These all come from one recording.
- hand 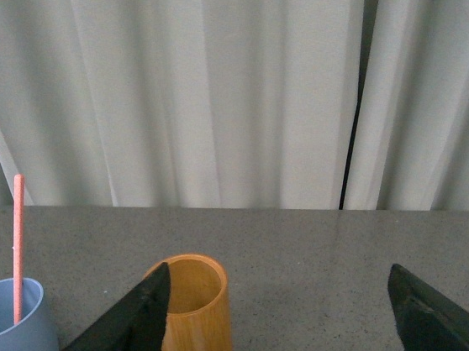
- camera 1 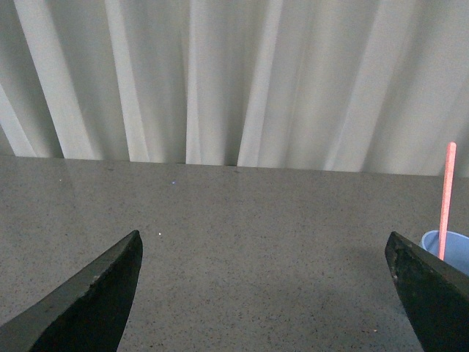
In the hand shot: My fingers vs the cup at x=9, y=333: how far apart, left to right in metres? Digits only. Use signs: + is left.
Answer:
0.214
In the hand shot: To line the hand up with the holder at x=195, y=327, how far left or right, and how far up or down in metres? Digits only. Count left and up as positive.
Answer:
(0.050, -0.163)
